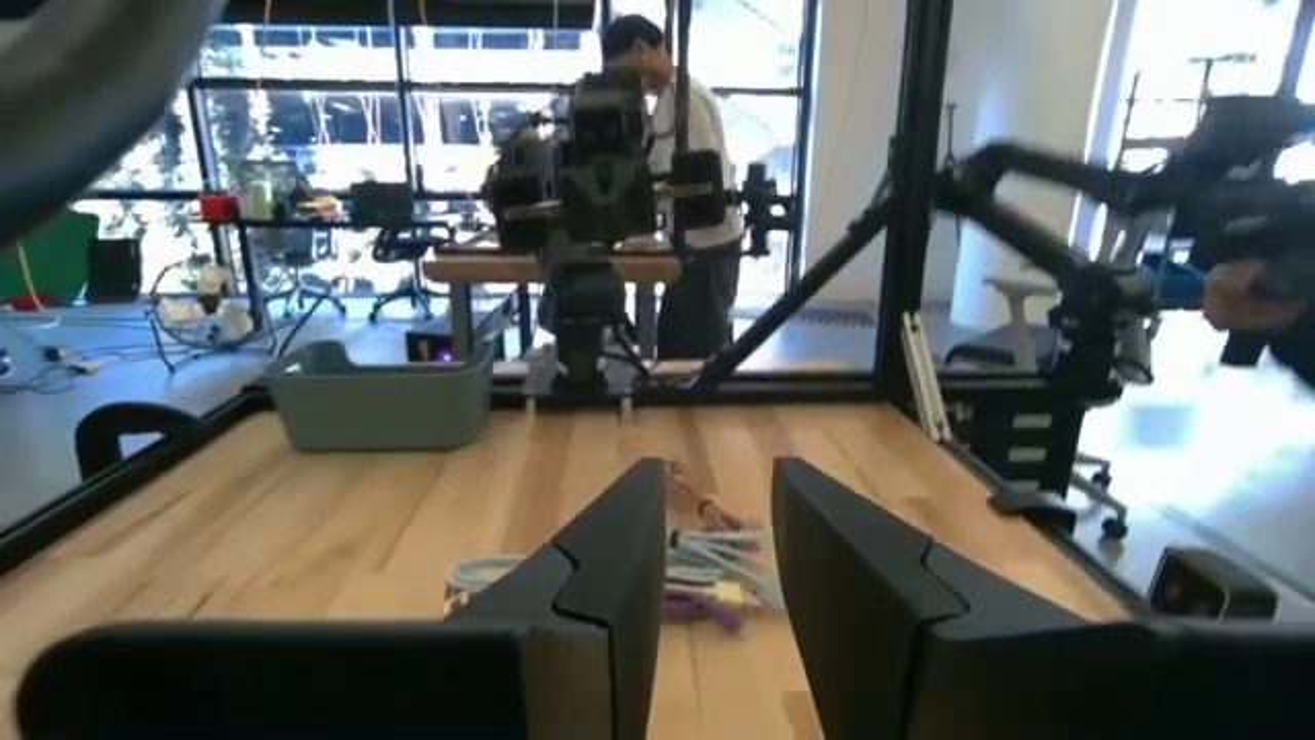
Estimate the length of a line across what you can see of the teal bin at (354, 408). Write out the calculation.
True size: about 20.1 cm
Edges: (272, 396), (490, 396)
Apparent size = 490 - 272 = 218 px
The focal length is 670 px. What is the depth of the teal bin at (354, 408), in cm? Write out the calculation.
Distance from the camera = focal length * true size / apparent size = 670 * 20.1 / 218 = 61.8 cm
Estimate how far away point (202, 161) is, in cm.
414.6
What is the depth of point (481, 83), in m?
4.216
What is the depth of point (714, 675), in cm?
36.3
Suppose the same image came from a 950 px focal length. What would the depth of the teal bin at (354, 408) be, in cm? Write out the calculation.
Distance from the camera = focal length * true size / apparent size = 950 * 20.1 / 218 = 87.6 cm
